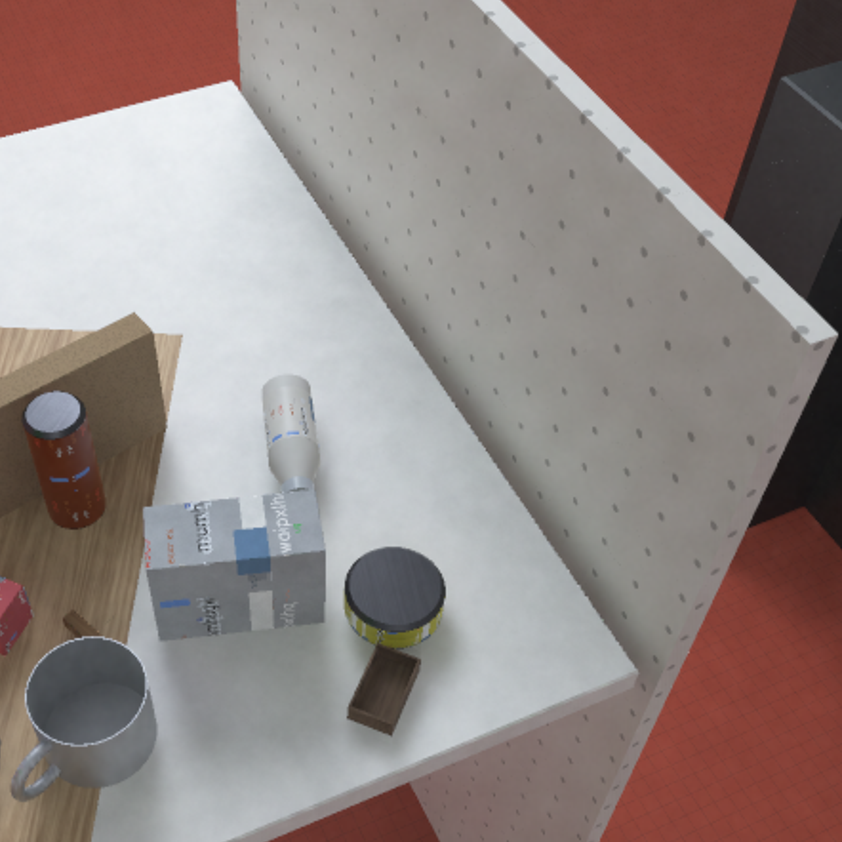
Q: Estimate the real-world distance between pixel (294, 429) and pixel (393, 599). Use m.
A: ~0.194 m.
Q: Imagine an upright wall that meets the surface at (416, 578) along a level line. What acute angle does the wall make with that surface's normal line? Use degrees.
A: ~0°.
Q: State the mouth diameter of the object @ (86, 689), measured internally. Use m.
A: ~0.089 m.
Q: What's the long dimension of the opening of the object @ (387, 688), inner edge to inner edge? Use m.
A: ~0.060 m.
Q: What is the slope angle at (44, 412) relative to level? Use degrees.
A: ~0°.
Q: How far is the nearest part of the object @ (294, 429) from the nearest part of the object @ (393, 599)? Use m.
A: ~0.079 m.
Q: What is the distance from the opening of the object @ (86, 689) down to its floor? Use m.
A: ~0.071 m.
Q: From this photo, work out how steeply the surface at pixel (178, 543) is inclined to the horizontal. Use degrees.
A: ~0°.
